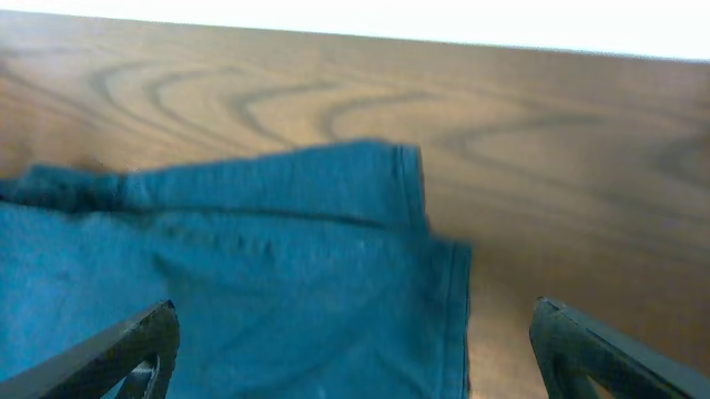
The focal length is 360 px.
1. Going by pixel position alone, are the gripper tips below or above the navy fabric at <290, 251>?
In the camera image, the gripper tips are below the navy fabric at <290, 251>.
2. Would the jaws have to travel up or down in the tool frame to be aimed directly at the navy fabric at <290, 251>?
It's down.
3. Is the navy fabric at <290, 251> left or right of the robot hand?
Left for the navy fabric at <290, 251>.
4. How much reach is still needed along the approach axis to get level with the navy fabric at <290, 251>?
14.4 centimetres ahead.
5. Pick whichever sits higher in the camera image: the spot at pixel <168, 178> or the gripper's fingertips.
The spot at pixel <168, 178> is higher in the camera image.
